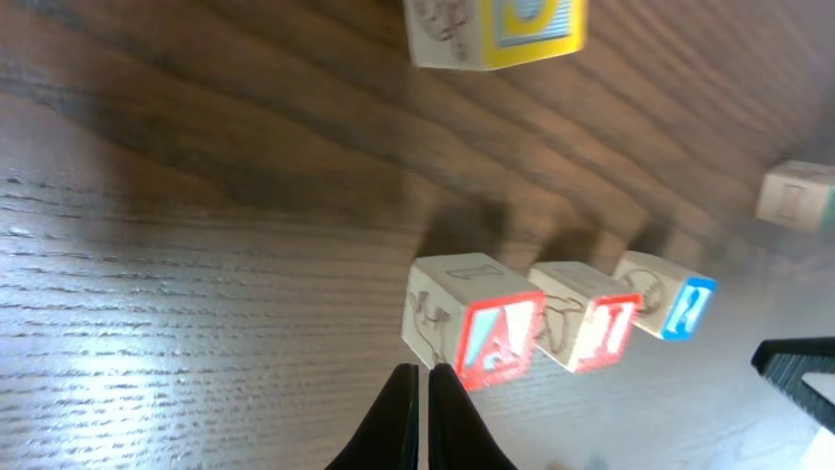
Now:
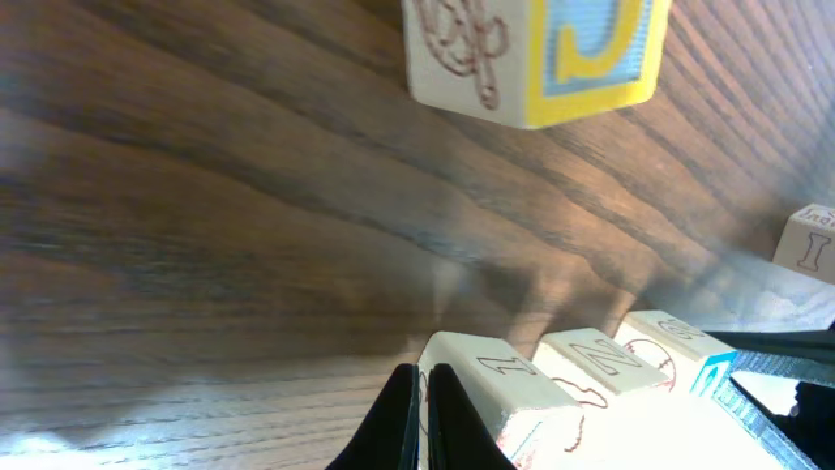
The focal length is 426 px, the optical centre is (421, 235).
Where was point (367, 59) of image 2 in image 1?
[380, 36]
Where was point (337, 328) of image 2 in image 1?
[366, 240]
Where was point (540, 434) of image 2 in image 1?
[523, 318]
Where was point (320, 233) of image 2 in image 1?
[351, 164]
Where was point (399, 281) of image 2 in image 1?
[411, 206]
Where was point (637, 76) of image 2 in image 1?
[565, 34]
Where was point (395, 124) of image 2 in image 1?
[402, 83]
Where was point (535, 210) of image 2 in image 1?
[517, 154]
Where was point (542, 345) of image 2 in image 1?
[532, 271]
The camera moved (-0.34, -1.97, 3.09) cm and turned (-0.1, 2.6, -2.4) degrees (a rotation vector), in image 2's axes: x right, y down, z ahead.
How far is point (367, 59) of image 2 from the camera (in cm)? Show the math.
Match in image 1: (380, 36)
Lens distortion: small
Without the rotation = (380, 36) rotated by (0.1, -2.6, 2.4) degrees = (369, 32)
Shift in y = 32 - 59 = -27 px
Pixels from centre = 32 - 235 = -203 px
Depth = (focal length · move down - pixels from centre · move ahead) / shift = (426 · (-1.97) - (-203) · 3.09) / (-27) = (-839.22 - (-627.27)) / (-27) = -211.95 / (-27) = 7.8 cm
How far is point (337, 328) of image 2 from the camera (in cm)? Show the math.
Match in image 1: (366, 240)
Lens distortion: small
Without the rotation = (366, 240) rotated by (0.1, -2.6, 2.4) degrees = (346, 237)
Shift in y = 237 - 328 = -91 px
Pixels from centre = 237 - 235 = 2 px
Depth = (focal length · move down - pixels from centre · move ahead) / shift = (426 · (-1.97) - 2 · 3.09) / (-91) = (-839.22 - 6.18) / (-91) = -845.4 / (-91) = 9.3 cm
